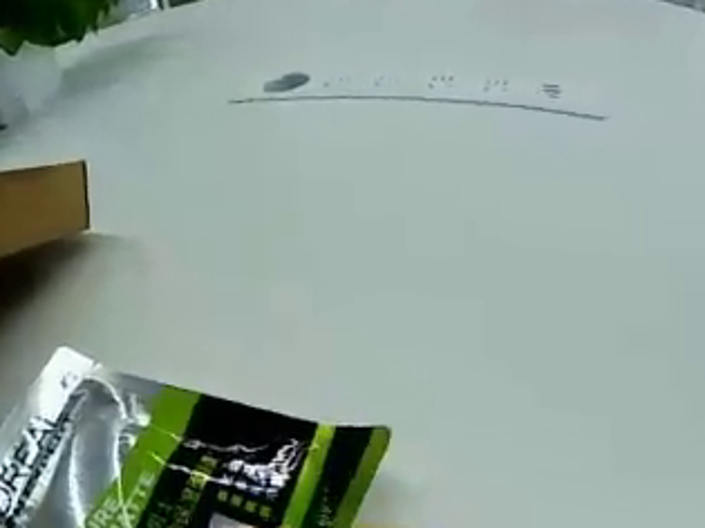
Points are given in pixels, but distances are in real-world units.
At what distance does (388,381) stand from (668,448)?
4.03 inches

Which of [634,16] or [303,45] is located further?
[634,16]

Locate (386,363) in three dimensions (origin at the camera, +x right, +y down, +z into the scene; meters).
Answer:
(0.012, 0.035, 0.164)

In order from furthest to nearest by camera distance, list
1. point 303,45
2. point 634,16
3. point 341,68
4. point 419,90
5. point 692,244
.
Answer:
point 634,16 > point 303,45 > point 341,68 > point 419,90 > point 692,244

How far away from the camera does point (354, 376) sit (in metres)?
0.162

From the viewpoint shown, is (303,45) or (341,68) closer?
(341,68)

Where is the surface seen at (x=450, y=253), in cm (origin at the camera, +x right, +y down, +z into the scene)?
(4.2, -0.5, 20.1)

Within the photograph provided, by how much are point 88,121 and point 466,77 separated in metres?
0.370

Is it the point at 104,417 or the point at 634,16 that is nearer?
the point at 104,417

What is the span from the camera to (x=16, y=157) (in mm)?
415

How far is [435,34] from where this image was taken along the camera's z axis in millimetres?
436

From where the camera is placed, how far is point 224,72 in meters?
0.437

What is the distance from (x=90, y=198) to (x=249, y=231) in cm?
14.9

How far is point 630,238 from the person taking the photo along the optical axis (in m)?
0.195

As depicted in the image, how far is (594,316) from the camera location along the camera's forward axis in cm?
16.6

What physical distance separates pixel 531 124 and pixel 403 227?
132 mm

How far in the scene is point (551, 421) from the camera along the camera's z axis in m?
0.139

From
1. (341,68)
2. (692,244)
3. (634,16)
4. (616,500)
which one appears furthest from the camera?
(634,16)

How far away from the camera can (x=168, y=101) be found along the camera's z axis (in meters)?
0.406

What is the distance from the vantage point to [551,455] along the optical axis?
13.0cm

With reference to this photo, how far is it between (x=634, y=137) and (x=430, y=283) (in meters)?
0.192

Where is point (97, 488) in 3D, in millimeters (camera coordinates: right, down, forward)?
(-89, 77, 134)

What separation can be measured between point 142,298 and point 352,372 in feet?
0.365
